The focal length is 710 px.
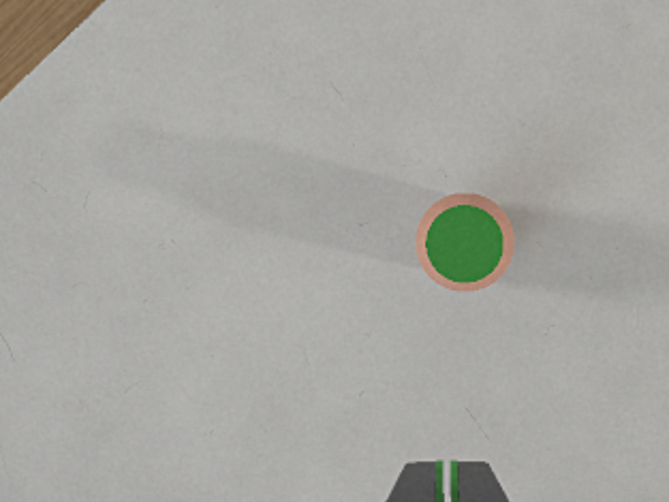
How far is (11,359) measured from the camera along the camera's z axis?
0.443 meters

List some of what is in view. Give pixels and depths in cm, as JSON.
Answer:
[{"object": "bottle", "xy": [464, 242], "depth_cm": 26.7}]

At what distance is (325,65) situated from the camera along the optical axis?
40.4 centimetres

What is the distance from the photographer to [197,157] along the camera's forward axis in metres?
0.419

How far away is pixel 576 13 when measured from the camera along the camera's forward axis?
1.232 feet

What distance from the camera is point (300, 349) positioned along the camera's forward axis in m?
0.411
